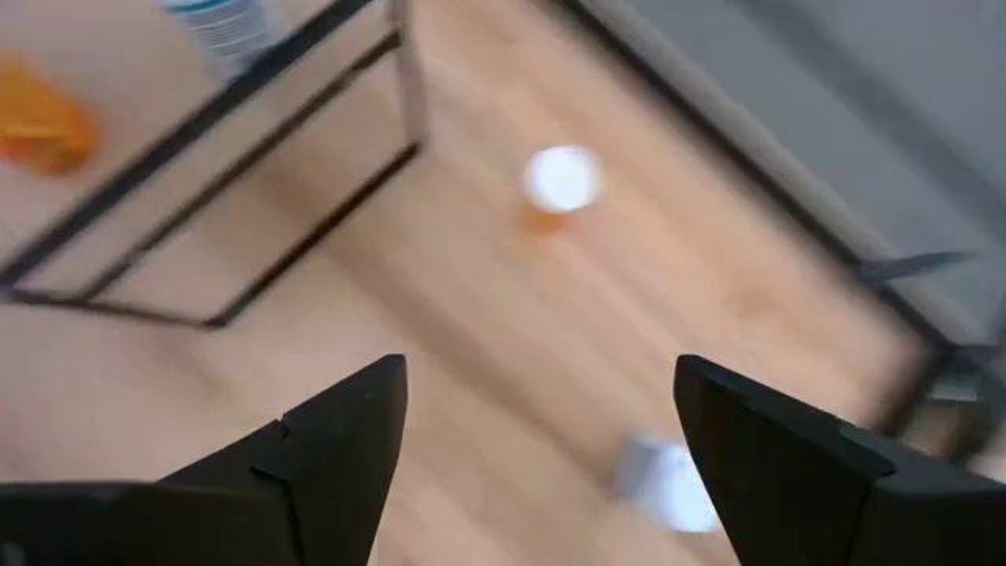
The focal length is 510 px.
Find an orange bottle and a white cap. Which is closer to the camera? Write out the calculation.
Orange bottle: at (47, 126), depth ≈ 20.6 cm
White cap: at (560, 175), depth ≈ 33.5 cm
Compare the depths: 20.6 < 33.5
Answer: orange bottle
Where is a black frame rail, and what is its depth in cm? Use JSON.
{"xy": [82, 301], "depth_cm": 22.0}
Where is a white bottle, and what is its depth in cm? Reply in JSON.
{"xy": [231, 24], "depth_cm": 19.7}
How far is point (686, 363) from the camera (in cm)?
10.3
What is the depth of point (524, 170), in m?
0.402
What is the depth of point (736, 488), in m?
0.084
